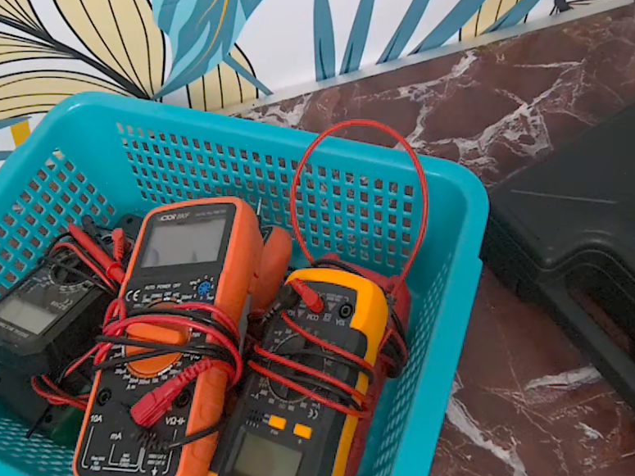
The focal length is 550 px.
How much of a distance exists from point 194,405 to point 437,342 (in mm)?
133

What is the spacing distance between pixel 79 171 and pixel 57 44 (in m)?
0.132

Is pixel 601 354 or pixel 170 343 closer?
pixel 170 343

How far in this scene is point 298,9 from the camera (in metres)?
0.541

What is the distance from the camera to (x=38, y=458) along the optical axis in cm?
34.1

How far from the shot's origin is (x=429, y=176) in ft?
1.177

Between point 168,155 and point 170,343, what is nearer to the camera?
point 170,343

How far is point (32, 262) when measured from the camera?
1.437 feet

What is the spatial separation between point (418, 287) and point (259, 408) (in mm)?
161

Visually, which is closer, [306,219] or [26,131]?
[306,219]

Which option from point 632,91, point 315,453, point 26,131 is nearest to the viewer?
point 315,453

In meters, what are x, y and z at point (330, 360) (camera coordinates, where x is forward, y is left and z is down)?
(0.299, -0.007, 0.062)

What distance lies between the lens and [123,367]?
318mm

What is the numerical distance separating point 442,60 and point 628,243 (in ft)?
0.925

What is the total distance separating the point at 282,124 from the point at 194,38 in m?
0.114

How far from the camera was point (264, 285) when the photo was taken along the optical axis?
386mm

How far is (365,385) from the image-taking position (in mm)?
303

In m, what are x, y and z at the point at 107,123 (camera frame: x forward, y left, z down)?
(0.457, 0.174, -0.088)

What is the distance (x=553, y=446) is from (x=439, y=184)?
17.6cm

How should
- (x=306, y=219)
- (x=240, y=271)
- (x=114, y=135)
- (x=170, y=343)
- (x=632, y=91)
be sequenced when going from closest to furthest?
1. (x=170, y=343)
2. (x=240, y=271)
3. (x=306, y=219)
4. (x=114, y=135)
5. (x=632, y=91)

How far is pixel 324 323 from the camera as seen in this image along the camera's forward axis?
1.026 ft

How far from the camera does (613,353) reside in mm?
343

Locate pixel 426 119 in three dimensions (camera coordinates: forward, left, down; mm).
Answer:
(527, -102, -105)
